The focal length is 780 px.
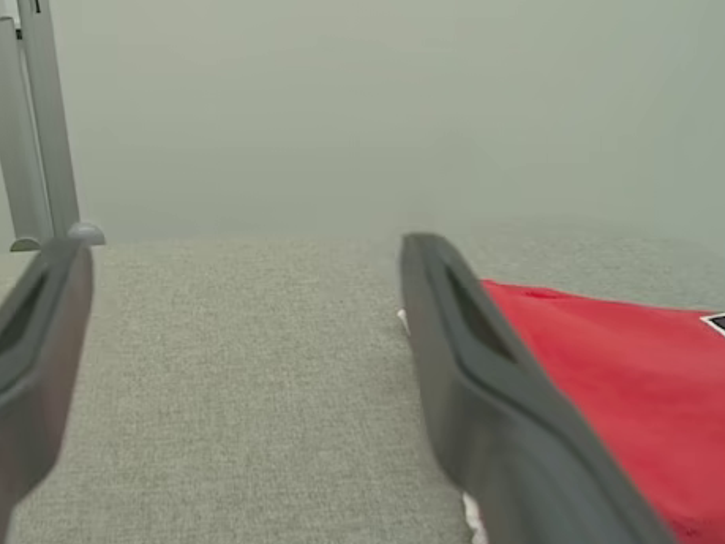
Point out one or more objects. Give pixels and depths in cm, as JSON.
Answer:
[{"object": "jersey", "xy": [724, 421], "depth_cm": 31.6}]

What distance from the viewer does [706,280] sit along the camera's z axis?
1.625 feet

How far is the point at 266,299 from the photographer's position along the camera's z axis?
0.43 meters

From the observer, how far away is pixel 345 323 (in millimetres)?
415

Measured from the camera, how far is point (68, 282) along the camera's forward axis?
0.314 ft

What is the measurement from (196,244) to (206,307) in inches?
3.48

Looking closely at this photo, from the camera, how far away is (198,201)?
0.82 m

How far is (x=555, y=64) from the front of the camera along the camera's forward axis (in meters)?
0.82

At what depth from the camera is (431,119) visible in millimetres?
822

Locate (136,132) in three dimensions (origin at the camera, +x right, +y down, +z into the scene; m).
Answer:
(-0.230, -0.143, 0.769)

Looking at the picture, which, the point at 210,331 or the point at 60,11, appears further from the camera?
the point at 60,11

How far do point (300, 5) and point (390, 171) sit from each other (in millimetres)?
202

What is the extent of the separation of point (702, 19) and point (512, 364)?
842mm

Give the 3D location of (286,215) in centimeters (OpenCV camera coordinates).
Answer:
(-8.2, -6.0, 84.5)

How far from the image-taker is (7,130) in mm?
730

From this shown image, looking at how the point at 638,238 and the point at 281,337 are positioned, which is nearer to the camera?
the point at 281,337

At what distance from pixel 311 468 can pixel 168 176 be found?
1.777ft

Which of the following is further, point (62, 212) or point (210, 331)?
point (62, 212)
